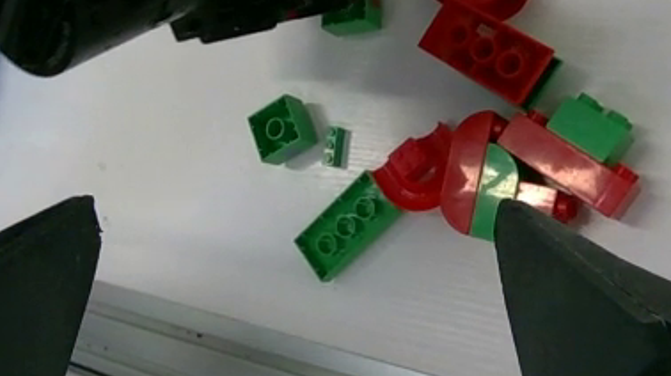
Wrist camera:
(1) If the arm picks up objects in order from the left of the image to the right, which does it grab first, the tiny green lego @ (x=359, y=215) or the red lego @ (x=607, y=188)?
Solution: The tiny green lego
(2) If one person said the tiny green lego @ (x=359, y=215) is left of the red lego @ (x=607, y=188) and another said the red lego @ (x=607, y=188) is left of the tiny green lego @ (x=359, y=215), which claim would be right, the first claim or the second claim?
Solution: The first claim
